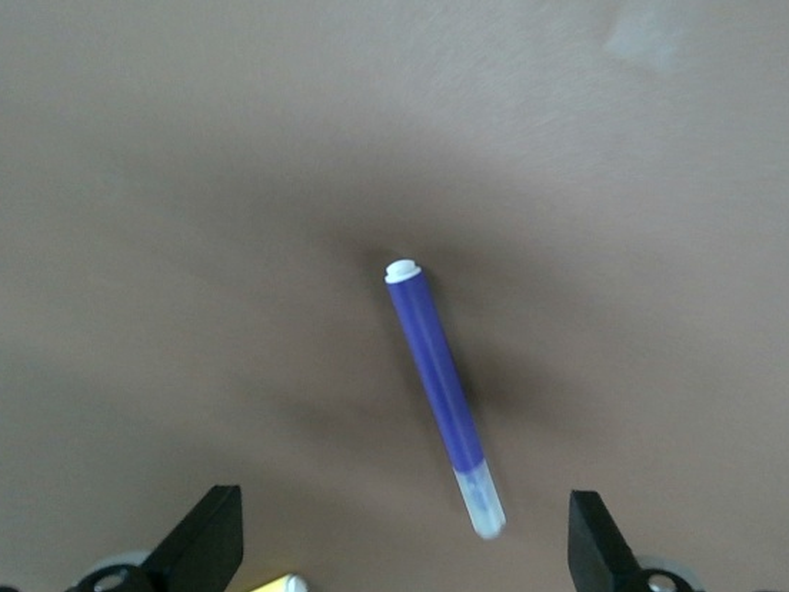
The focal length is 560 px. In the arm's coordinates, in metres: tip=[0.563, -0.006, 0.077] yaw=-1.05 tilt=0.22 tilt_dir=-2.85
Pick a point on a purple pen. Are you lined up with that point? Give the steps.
Purple pen: pixel (440, 389)
Where the gripper would land: (425, 387)
Error right in the image: about 0.006 m
Error up in the image: about -0.001 m
Image right, in the arm's axes = (cos(yaw), sin(yaw)) = (cos(-1.05), sin(-1.05)) = (0.498, -0.867)
Image up, in the arm's axes = (-sin(yaw), cos(yaw)) = (0.867, 0.498)
Move = error right * image right + error up * image up = 0.006 * (0.498, -0.867) + (-0.001) * (0.867, 0.498) = (0.002, -0.006) m
Goal = tip + move = (0.563, -0.006) + (0.002, -0.006) = (0.565, -0.012) m
Distance to move = sqrt(0.002^2 + (-0.006)^2) = 0.006 m
Lined up (within 0.02 m)? 0.006 < 0.02, so yes
